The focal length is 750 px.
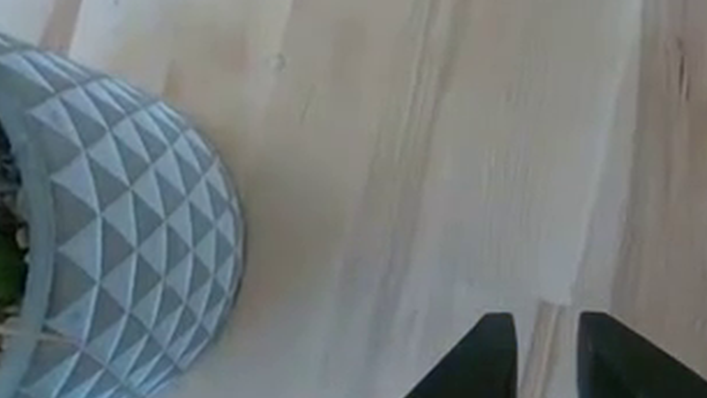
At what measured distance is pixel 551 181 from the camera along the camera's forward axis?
0.280 metres

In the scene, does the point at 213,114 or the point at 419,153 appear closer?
the point at 419,153

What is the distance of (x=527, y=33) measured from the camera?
286 millimetres

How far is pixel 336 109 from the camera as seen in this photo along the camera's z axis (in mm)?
304

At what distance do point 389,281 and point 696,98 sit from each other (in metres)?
0.137

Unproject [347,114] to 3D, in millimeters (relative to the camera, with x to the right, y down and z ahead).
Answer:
(-1, -33, 302)

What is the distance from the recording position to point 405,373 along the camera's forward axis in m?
0.289

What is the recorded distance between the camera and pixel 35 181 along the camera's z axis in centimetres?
19.0

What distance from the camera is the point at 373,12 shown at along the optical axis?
30.3 centimetres

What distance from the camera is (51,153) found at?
195 mm

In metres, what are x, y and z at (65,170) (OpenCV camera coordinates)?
(-0.069, -0.007, 0.197)

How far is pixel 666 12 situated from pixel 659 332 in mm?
122

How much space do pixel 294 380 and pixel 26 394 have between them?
12.2cm

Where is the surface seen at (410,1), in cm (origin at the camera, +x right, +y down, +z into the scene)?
(2.3, -7.8, 29.9)

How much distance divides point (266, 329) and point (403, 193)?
0.076m

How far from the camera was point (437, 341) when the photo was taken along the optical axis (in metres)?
0.286

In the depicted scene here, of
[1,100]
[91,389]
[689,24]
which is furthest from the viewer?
[689,24]

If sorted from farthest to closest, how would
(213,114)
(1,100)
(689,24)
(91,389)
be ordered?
1. (213,114)
2. (689,24)
3. (91,389)
4. (1,100)

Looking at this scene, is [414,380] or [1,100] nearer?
[1,100]

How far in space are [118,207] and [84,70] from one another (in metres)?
0.059

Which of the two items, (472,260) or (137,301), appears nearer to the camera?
(137,301)

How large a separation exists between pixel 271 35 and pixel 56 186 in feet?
0.460

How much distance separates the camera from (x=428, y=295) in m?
0.289
